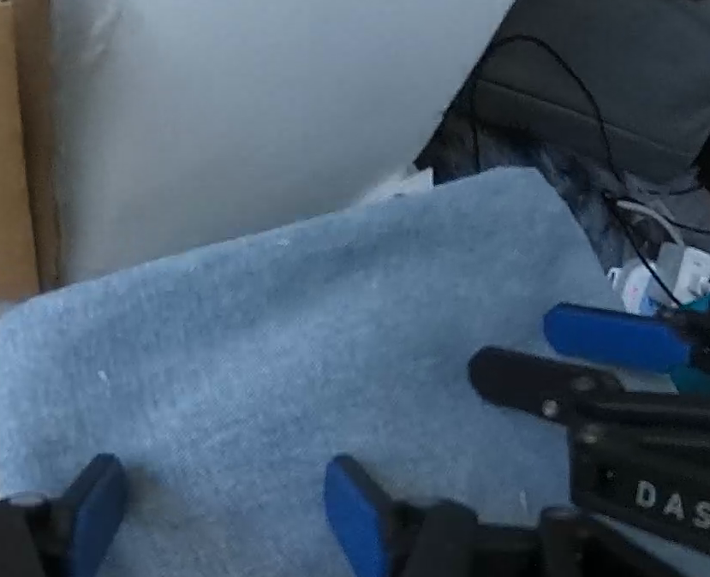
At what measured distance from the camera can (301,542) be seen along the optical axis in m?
0.150

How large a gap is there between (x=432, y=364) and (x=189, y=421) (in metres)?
0.079

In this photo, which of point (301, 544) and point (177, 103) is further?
point (177, 103)

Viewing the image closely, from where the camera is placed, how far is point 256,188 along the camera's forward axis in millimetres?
324

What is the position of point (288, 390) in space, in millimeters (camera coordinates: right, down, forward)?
(-17, 27, 167)

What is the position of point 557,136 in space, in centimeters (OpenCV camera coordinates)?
(20.7, -15.2, 61.3)

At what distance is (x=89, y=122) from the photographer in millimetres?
231

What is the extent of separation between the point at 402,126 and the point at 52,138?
7.47 inches

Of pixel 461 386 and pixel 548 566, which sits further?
pixel 461 386

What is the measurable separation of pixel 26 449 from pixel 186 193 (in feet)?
0.593

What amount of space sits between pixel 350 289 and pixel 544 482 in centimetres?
8.6

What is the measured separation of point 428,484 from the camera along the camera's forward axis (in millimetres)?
174

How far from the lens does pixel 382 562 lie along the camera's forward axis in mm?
100

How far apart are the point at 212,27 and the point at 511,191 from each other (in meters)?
0.133

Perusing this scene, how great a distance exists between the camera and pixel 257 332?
0.169 meters

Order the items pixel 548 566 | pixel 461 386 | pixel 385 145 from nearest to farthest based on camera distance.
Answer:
pixel 548 566 < pixel 461 386 < pixel 385 145

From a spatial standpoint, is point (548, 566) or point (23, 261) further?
point (23, 261)

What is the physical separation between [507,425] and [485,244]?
6.9 cm

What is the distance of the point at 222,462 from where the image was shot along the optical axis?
151 millimetres

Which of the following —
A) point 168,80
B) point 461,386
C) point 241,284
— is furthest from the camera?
point 168,80

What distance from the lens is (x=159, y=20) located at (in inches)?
8.42

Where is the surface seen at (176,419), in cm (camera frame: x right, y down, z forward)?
(-4.3, 3.2, 15.2)

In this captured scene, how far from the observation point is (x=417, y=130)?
13.87 inches
